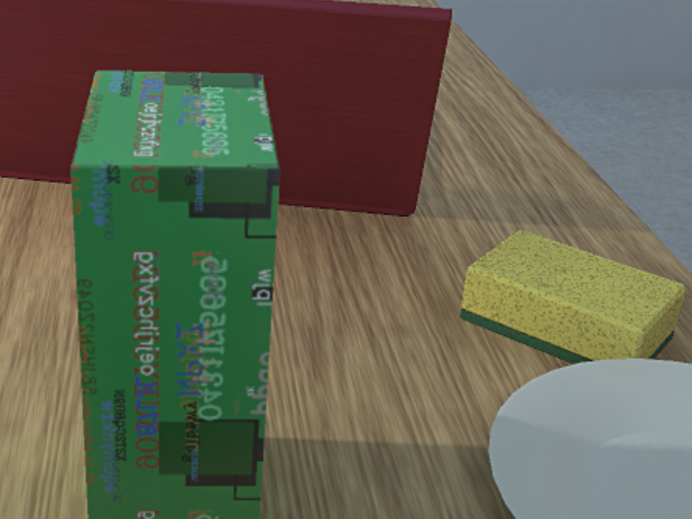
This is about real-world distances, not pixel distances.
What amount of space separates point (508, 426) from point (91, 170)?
0.251 meters

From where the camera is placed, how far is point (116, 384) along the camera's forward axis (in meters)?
0.344

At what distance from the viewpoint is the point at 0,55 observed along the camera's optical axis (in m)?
0.585

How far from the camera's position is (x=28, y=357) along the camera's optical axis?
1.697ft

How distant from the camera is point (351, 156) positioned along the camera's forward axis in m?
0.648

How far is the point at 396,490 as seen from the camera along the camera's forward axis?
1.495 ft

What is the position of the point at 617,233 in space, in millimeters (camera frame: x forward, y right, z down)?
(710, 181, -18)

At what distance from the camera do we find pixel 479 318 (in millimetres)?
583

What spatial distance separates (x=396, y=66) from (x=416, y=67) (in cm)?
1.1

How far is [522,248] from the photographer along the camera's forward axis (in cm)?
60.0

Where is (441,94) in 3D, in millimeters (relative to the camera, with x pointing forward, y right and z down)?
(939, 86, -150)

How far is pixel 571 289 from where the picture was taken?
562 millimetres

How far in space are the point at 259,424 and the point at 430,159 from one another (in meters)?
0.470

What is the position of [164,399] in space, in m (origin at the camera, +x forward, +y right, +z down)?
(0.350, -0.063, 0.049)

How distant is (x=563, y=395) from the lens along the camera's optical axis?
50.8cm
